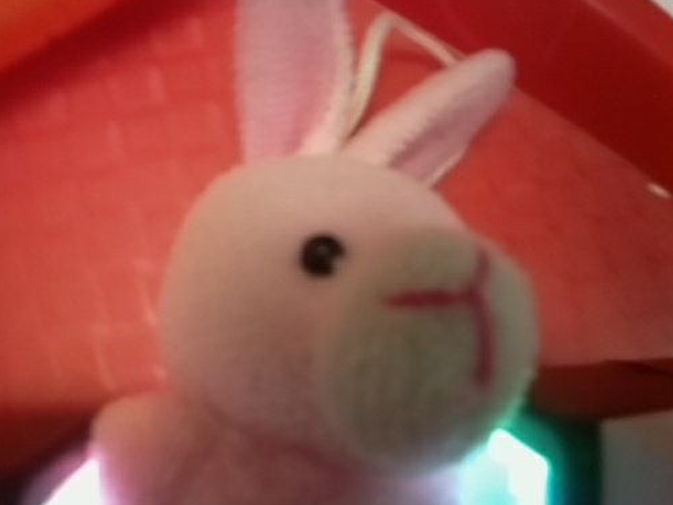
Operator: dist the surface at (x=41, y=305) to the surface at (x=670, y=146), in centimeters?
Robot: 10.5 cm.
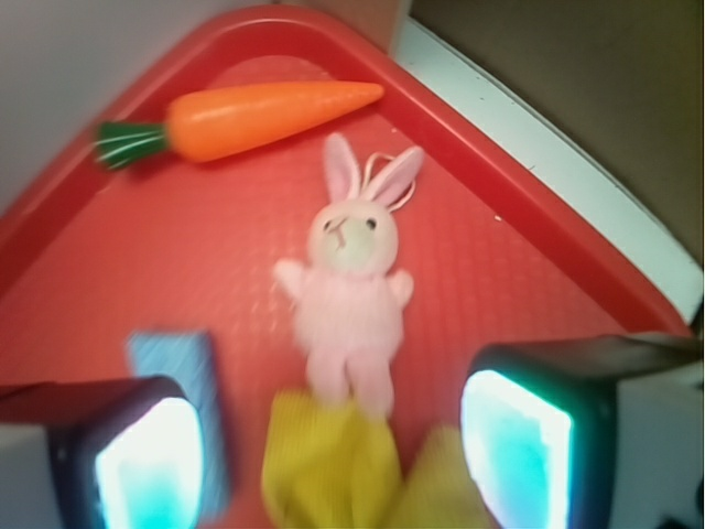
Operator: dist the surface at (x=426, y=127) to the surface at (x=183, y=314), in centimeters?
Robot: 13.6 cm.
